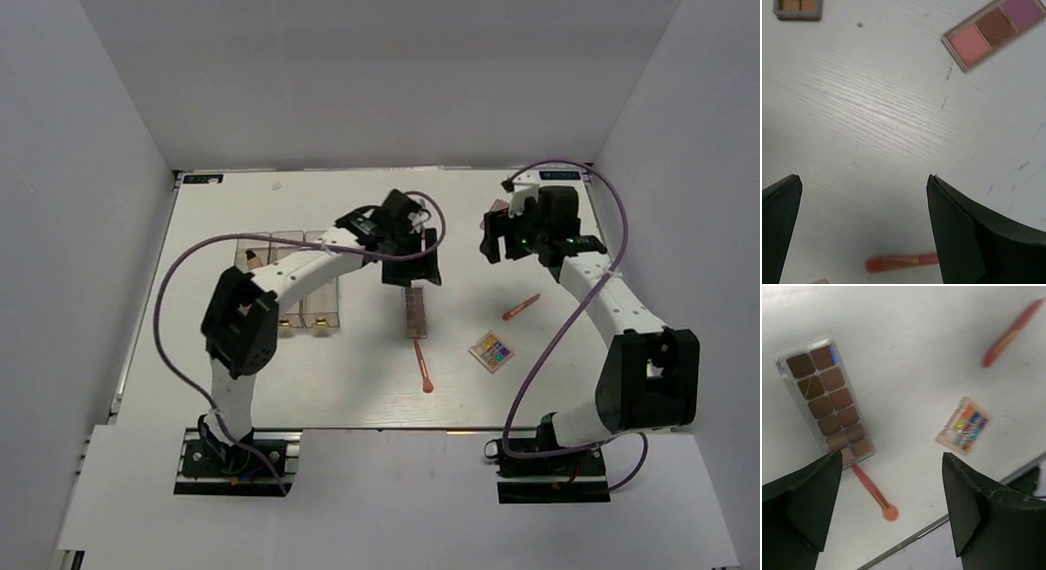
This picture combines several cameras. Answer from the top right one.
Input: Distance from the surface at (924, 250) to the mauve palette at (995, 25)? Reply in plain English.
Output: The Euclidean distance from the mauve palette at (995, 25) to the surface at (924, 250) measures 25.2 cm.
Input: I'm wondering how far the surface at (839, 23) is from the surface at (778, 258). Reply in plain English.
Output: The 3D distance between the surface at (778, 258) and the surface at (839, 23) comes to 26.4 cm.
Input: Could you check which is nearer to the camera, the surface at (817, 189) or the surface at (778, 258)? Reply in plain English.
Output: Comparing the surface at (817, 189) and the surface at (778, 258), the smaller distance from the camera belongs to the surface at (778, 258).
